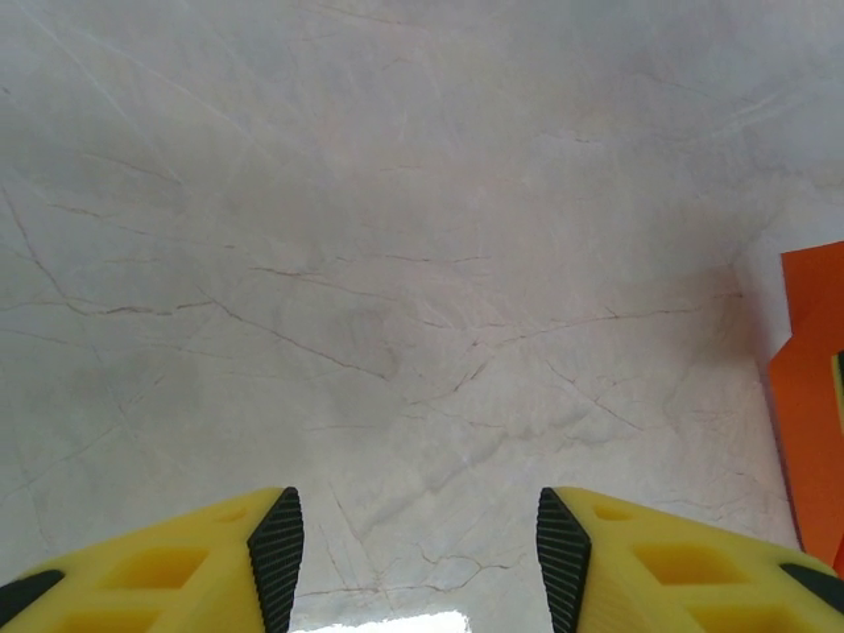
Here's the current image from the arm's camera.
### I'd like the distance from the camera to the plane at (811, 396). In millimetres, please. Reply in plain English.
Approximately 254 mm.

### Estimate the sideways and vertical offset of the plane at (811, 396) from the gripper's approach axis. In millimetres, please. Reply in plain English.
Go 196 mm right and 74 mm down.

